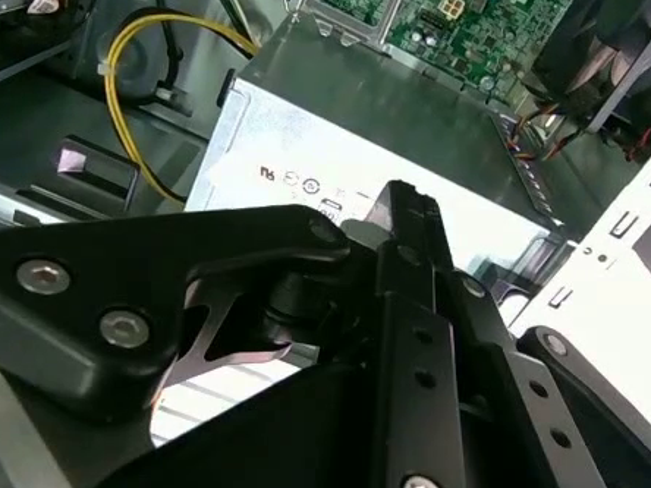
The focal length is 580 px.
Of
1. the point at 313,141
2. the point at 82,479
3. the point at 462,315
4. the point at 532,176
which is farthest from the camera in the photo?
the point at 532,176

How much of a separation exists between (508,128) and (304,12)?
0.131 meters

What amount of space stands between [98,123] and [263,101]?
17.2 centimetres

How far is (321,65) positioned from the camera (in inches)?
10.36

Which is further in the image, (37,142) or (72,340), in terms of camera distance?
(37,142)

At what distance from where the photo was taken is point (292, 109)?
209 millimetres

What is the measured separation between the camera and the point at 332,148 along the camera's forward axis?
0.706ft

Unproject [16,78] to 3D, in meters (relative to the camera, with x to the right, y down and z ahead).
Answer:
(-0.176, -0.095, 0.341)

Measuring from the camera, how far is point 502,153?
28.2 centimetres

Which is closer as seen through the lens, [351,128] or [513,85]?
[351,128]

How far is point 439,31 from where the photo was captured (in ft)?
1.061

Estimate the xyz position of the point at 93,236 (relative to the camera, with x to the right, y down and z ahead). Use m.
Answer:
(-0.034, -0.001, 0.088)

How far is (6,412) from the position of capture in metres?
0.075

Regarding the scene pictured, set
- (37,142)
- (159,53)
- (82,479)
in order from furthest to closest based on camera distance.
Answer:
1. (159,53)
2. (37,142)
3. (82,479)

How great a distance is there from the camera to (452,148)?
251 millimetres

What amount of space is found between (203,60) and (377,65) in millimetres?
112

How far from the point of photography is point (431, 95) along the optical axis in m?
0.311

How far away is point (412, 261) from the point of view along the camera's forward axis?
0.392 ft

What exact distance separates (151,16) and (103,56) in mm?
90

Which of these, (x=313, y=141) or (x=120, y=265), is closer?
(x=120, y=265)

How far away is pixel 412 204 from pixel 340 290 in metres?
0.046

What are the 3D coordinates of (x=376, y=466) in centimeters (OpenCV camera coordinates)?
(0.6, 2.5, 6.5)
